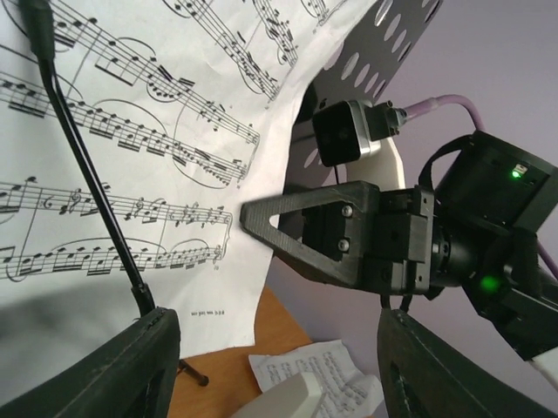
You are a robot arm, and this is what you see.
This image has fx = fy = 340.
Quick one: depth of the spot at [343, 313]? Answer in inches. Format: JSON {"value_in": 34.3}
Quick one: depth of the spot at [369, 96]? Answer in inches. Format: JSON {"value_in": 14.1}
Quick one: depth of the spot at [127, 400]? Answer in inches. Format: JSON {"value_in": 2.6}
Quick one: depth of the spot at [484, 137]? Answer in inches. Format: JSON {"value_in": 9.2}
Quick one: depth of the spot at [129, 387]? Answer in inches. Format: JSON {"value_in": 2.6}
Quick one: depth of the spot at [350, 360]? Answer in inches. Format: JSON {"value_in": 33.5}
